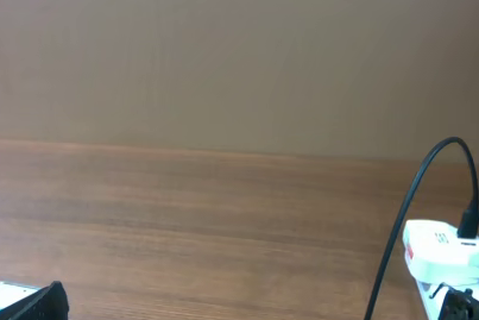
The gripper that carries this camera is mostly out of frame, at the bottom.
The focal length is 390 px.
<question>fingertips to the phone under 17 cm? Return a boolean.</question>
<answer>False</answer>
